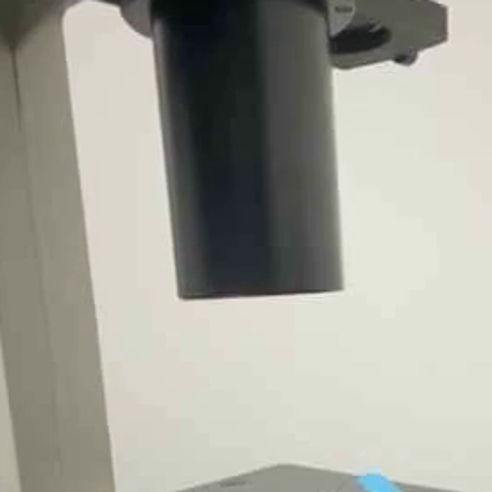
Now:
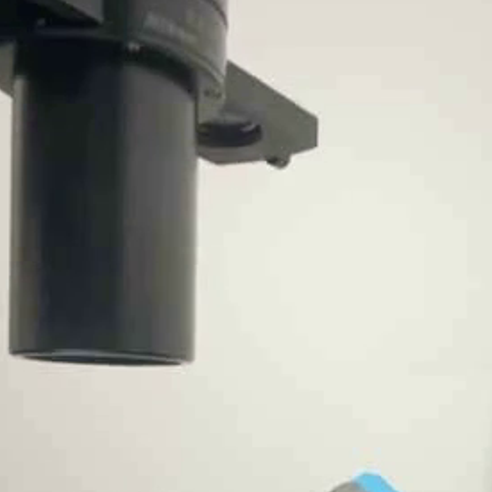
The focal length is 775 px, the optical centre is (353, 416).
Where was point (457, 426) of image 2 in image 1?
out of view
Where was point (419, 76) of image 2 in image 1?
out of view
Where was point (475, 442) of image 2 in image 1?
out of view
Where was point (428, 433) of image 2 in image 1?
out of view
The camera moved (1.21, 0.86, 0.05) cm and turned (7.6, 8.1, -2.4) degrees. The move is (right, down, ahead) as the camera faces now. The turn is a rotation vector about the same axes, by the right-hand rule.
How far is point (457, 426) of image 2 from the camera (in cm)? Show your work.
Same point in image 1: out of view, so can't triangulate
Depth ≈ 42.9 cm
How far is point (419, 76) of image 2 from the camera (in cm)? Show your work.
Same point in image 1: out of view, so can't triangulate
Depth ≈ 42.6 cm
